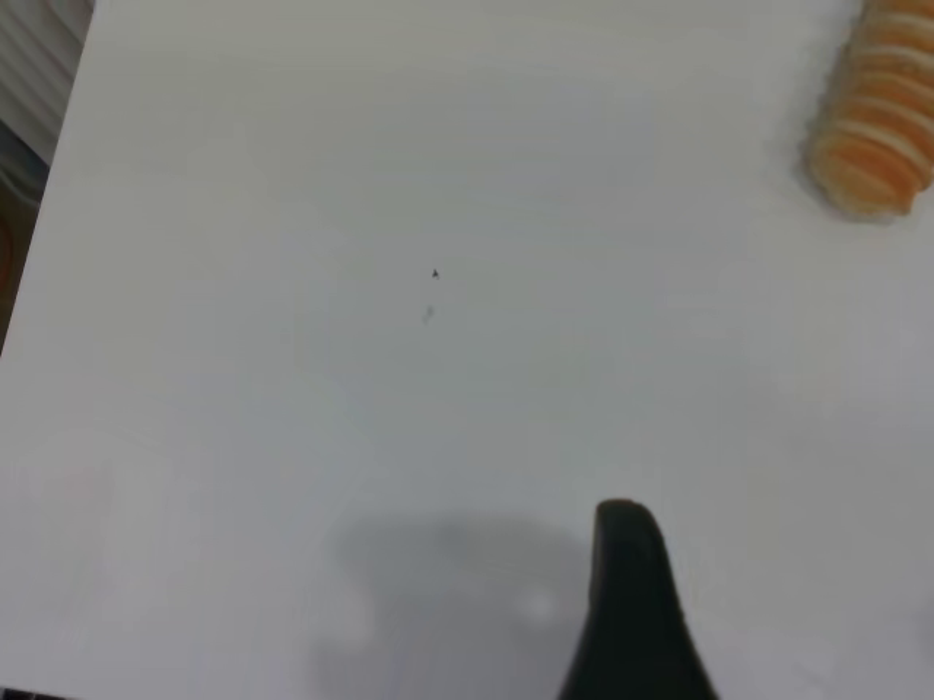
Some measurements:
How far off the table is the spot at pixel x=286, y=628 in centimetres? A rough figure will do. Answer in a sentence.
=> Measured up from the table, the spot at pixel x=286, y=628 is at 0cm.
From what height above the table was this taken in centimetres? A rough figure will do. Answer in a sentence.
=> The camera is 44cm above the table.
